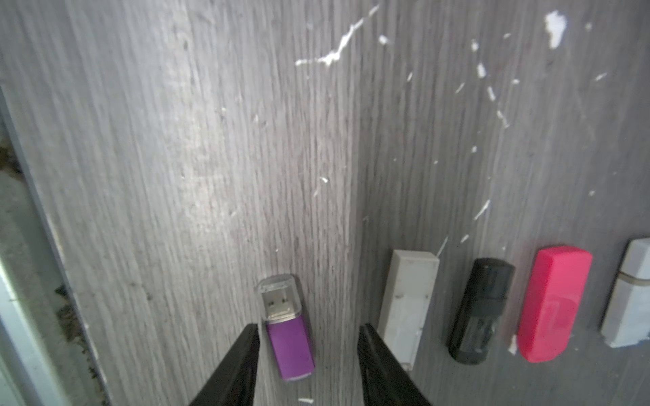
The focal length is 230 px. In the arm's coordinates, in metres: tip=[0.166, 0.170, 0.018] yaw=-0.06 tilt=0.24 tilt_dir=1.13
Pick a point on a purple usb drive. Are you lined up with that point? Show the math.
Purple usb drive: pixel (289, 346)
Where the gripper would land: (312, 317)
Gap right in the picture ≈ -0.011 m
Gap up in the picture ≈ -0.008 m
Picture right, in the arm's axes = (cos(yaw), sin(yaw)) = (cos(-0.06), sin(-0.06)) = (0.998, -0.060)
Picture up, in the arm's axes = (-sin(yaw), cos(yaw)) = (0.060, 0.998)
Move = gap right * picture right + gap up * picture up = -0.011 * (0.998, -0.060) + (-0.008) * (0.060, 0.998) = (-0.011, -0.007) m
Target = tip + move = (0.166, 0.170) + (-0.011, -0.007) = (0.155, 0.163) m
Length of the move = sqrt((-0.011)^2 + (-0.007)^2) = 0.013 m
Lined up (within 0.02 m)? 0.013 < 0.02, so yes
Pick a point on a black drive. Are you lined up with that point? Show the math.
Black drive: pixel (480, 309)
Where the gripper would land: (312, 317)
Gap right in the picture ≈ 0.075 m
Gap up in the picture ≈ 0.005 m
Picture right, in the arm's axes = (cos(yaw), sin(yaw)) = (cos(-0.06), sin(-0.06)) = (0.998, -0.060)
Picture up, in the arm's axes = (-sin(yaw), cos(yaw)) = (0.060, 0.998)
Move = gap right * picture right + gap up * picture up = 0.075 * (0.998, -0.060) + 0.005 * (0.060, 0.998) = (0.075, 0.000) m
Target = tip + move = (0.166, 0.170) + (0.075, 0.000) = (0.241, 0.170) m
Length of the move = sqrt(0.075^2 + 0.000^2) = 0.075 m
Lined up (within 0.02 m)? 0.075 >= 0.02, so no
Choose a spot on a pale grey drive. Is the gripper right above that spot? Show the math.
Pale grey drive: pixel (409, 306)
Where the gripper would land: (312, 317)
Gap right in the picture ≈ 0.043 m
Gap up in the picture ≈ 0.007 m
Picture right, in the arm's axes = (cos(yaw), sin(yaw)) = (cos(-0.06), sin(-0.06)) = (0.998, -0.060)
Picture up, in the arm's axes = (-sin(yaw), cos(yaw)) = (0.060, 0.998)
Move = gap right * picture right + gap up * picture up = 0.043 * (0.998, -0.060) + 0.007 * (0.060, 0.998) = (0.043, 0.004) m
Target = tip + move = (0.166, 0.170) + (0.043, 0.004) = (0.209, 0.174) m
Length of the move = sqrt(0.043^2 + 0.004^2) = 0.043 m
Lined up (within 0.02 m)? 0.043 >= 0.02, so no
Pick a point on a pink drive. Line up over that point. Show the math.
Pink drive: pixel (554, 302)
Where the gripper would land: (312, 317)
Gap right in the picture ≈ 0.110 m
Gap up in the picture ≈ 0.008 m
Picture right, in the arm's axes = (cos(yaw), sin(yaw)) = (cos(-0.06), sin(-0.06)) = (0.998, -0.060)
Picture up, in the arm's axes = (-sin(yaw), cos(yaw)) = (0.060, 0.998)
Move = gap right * picture right + gap up * picture up = 0.110 * (0.998, -0.060) + 0.008 * (0.060, 0.998) = (0.110, 0.001) m
Target = tip + move = (0.166, 0.170) + (0.110, 0.001) = (0.276, 0.171) m
Length of the move = sqrt(0.110^2 + 0.001^2) = 0.110 m
Lined up already (within 0.02 m)? 0.110 >= 0.02, so no
